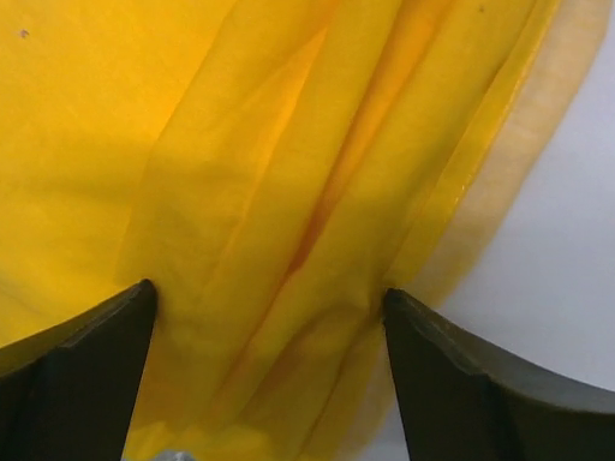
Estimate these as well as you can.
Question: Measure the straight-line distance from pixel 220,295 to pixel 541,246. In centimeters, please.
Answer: 9.7 cm

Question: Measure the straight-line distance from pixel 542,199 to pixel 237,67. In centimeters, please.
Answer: 9.8 cm

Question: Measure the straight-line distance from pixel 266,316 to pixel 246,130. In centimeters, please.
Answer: 5.4 cm

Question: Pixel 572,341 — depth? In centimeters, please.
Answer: 14.7 cm

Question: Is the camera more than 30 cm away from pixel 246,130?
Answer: No

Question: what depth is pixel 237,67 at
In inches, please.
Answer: 5.2 in

